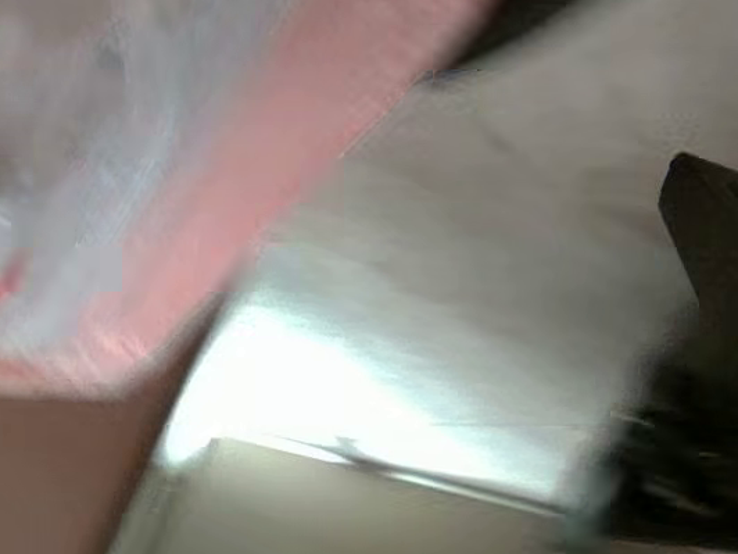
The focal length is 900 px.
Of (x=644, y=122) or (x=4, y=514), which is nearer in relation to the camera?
(x=644, y=122)

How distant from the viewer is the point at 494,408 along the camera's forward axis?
1047 millimetres

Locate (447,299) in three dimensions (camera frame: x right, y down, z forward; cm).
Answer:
(6.7, 1.9, 83.7)

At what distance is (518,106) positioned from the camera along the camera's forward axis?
55.4 centimetres

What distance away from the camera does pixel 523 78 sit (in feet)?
1.77

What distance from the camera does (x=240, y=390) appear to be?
1.36 metres

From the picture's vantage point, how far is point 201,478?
149.9cm

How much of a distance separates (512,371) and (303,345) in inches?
11.00

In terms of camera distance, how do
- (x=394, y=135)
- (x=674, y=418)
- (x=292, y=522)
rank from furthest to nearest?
(x=292, y=522) → (x=394, y=135) → (x=674, y=418)

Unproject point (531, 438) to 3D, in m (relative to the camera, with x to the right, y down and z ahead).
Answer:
(0.184, 0.186, 1.083)

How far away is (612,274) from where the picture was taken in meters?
0.70

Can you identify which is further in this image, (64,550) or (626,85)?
(64,550)

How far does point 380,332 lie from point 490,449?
0.30m

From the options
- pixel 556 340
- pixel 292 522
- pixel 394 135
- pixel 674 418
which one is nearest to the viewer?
pixel 674 418

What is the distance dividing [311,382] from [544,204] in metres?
0.62

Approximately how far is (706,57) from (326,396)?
849 mm

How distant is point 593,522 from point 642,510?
4.2 cm

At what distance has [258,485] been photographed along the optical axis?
147.2 cm

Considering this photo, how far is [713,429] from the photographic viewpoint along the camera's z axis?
489 mm

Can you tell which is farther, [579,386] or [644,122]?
[579,386]

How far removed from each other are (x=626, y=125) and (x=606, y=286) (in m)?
0.20

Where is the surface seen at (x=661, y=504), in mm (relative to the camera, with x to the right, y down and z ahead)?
(152, 120, 500)

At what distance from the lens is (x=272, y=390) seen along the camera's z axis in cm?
130.8
